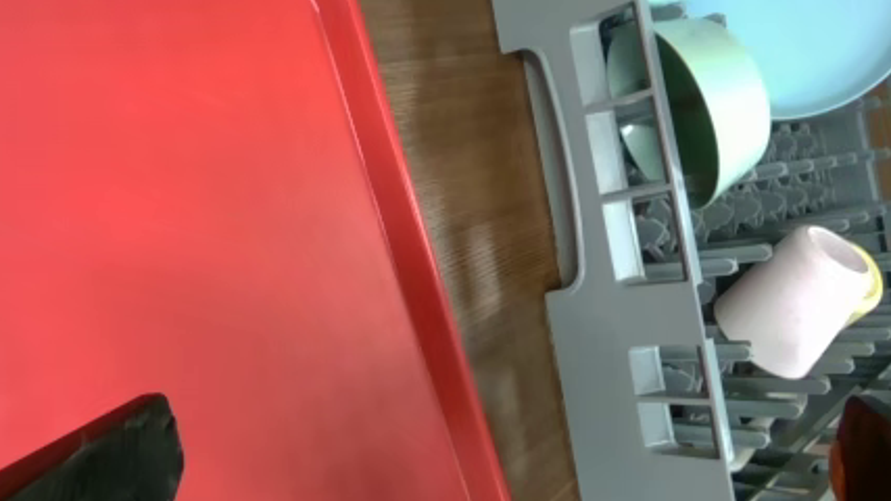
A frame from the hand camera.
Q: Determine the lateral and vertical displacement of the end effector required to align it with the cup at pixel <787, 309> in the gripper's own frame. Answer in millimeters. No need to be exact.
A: 175 to the right, 186 down
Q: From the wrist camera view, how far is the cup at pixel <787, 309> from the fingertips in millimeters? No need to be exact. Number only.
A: 380
